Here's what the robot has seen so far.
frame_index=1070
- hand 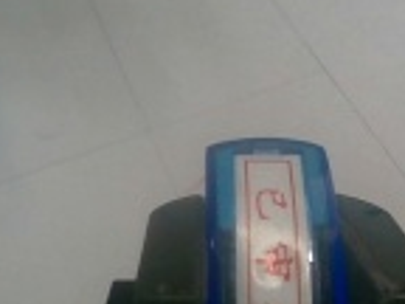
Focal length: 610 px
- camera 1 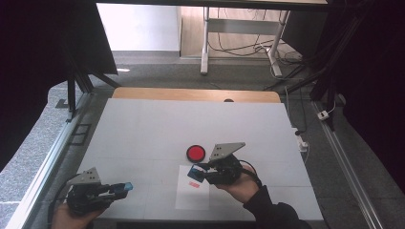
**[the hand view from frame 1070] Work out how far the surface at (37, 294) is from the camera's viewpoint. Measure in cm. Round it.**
24

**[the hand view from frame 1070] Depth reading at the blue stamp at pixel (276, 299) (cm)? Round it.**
9

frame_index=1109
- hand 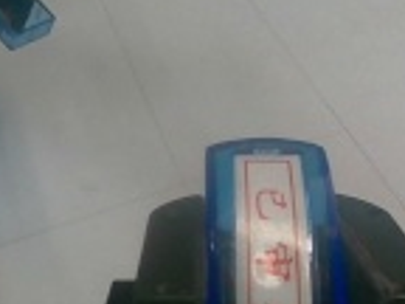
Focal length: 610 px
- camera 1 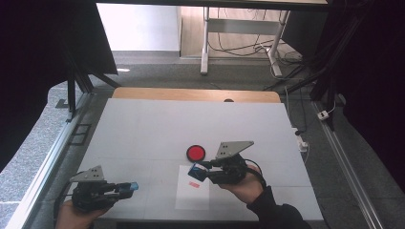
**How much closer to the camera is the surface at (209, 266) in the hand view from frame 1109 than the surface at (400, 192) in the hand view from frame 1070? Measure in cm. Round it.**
16

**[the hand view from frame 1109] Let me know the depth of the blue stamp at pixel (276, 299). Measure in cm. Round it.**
9

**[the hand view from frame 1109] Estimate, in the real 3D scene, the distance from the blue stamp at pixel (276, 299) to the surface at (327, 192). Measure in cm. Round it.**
2

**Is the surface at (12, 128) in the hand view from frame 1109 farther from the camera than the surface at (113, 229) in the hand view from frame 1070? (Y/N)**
Y

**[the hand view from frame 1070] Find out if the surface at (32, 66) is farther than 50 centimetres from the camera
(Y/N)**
N

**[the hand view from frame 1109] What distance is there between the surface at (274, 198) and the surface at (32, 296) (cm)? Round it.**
22

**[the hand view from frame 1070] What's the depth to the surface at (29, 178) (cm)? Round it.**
28

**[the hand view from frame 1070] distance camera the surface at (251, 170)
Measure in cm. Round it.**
10

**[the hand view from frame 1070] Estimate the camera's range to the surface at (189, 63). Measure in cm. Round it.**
32

